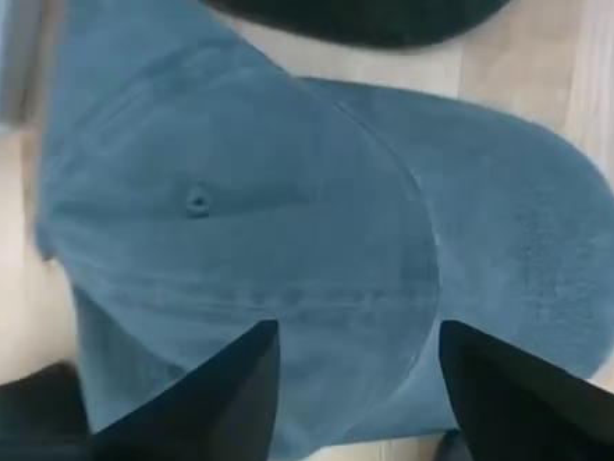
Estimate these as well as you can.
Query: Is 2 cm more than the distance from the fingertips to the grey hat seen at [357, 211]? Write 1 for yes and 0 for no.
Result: 0
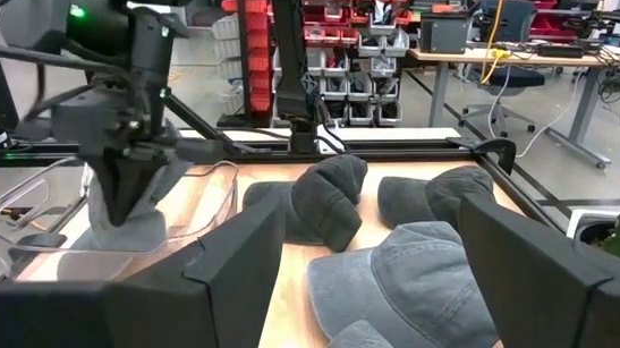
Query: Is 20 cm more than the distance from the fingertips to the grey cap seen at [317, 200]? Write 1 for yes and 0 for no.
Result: 0
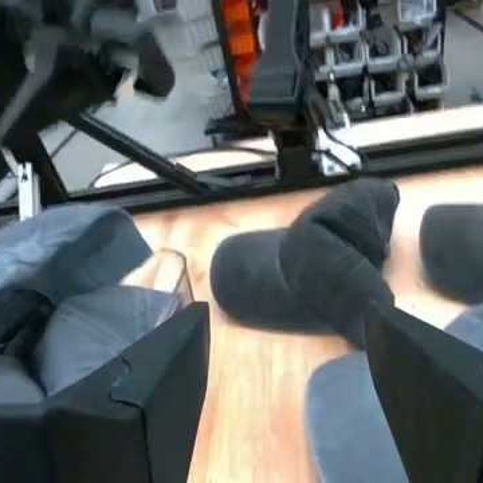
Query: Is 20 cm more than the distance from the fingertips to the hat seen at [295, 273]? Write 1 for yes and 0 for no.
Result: 0
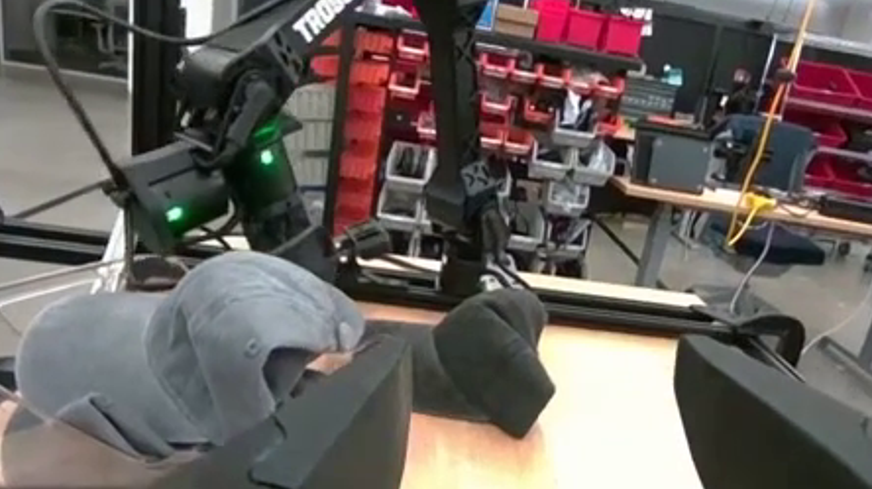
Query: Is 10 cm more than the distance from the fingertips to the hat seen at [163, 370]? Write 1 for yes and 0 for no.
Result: 0
